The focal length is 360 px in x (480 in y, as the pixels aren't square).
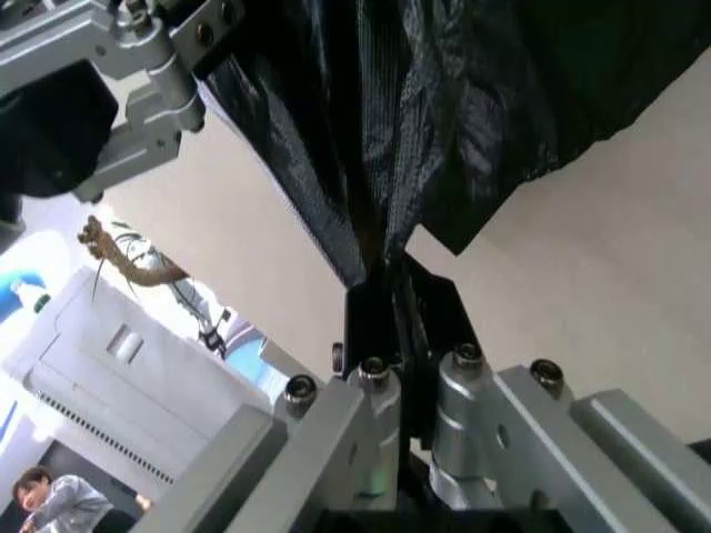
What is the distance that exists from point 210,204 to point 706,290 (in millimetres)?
539

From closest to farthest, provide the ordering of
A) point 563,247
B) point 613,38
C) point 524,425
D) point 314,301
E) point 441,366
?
point 524,425, point 441,366, point 613,38, point 563,247, point 314,301

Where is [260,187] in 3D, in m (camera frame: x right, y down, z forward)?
(-0.111, -0.075, 0.439)

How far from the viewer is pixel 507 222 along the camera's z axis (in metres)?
0.346

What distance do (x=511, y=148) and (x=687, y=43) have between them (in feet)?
0.359

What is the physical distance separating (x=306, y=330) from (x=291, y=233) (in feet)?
0.508

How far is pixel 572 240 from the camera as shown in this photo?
332 mm

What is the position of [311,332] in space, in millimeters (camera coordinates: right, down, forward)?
(-63, 76, 572)

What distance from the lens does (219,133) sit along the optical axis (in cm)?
41.6

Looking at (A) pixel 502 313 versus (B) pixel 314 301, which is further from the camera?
(B) pixel 314 301

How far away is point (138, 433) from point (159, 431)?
2.13 inches

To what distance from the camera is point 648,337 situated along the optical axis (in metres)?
0.360

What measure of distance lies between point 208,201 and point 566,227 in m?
0.423

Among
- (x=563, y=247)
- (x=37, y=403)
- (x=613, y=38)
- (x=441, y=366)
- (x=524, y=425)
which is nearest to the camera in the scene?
(x=524, y=425)

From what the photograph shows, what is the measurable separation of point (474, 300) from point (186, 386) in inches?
39.56

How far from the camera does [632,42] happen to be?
0.738 feet

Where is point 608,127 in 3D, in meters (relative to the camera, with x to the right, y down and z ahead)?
(0.185, -0.077, 0.257)

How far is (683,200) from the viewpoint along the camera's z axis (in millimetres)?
280

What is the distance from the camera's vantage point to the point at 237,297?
595 millimetres

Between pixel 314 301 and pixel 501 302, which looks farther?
pixel 314 301

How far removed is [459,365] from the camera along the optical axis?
0.095 meters

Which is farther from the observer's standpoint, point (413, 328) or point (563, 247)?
point (563, 247)

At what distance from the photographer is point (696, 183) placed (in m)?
0.271
